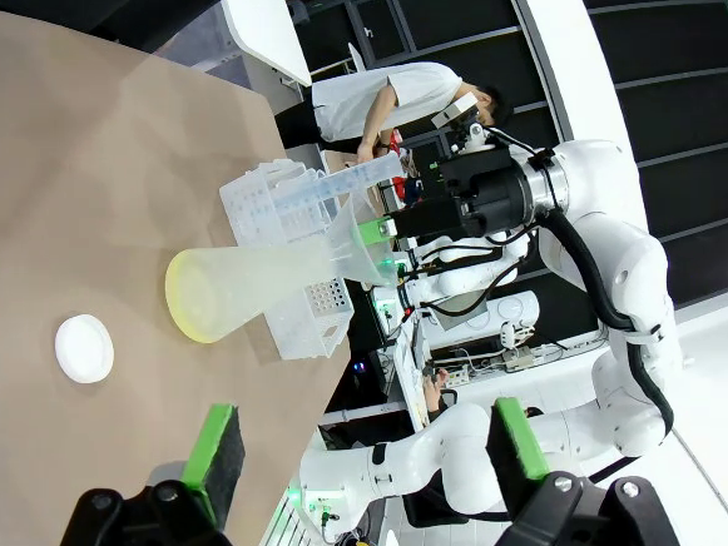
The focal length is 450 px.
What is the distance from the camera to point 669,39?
3414mm

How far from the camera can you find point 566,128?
393.8 cm

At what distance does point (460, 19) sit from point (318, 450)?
14.455ft

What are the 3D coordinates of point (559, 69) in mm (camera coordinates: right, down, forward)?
(1857, -1957, 3756)

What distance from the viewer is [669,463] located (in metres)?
2.640

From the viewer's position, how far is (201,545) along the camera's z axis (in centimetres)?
7.6

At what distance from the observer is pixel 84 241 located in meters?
0.336

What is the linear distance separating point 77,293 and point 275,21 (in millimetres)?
1093

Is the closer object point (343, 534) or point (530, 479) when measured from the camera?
point (530, 479)

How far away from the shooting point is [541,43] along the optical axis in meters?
3.742

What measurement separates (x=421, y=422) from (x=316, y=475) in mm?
1323

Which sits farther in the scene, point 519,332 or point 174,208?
point 519,332

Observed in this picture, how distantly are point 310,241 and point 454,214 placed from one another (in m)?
0.139

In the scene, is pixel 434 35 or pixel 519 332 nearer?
pixel 519 332

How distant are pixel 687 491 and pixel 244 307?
339.4 centimetres

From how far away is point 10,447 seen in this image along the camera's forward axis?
8.30 inches

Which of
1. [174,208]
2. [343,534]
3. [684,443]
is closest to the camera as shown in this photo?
[174,208]

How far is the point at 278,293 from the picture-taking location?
1.400 feet

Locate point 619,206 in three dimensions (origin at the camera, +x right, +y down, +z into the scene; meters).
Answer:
(0.299, -0.081, 0.470)

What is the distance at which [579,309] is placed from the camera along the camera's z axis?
4.575 m

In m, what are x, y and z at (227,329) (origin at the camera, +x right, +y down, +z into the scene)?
(-0.140, 0.058, 0.447)

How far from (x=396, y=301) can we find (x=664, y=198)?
12.062 ft

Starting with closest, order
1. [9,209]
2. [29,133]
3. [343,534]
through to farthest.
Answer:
[9,209] < [29,133] < [343,534]
